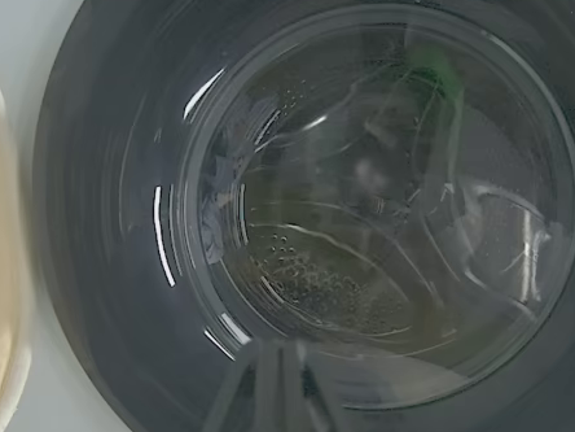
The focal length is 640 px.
So how far away from us is the point at (538, 149) in this picture?
467 mm
So how far away from us is the point at (558, 400) in this picture?
445 mm
So how far away from us is the point at (544, 266) in this picture?
456 mm
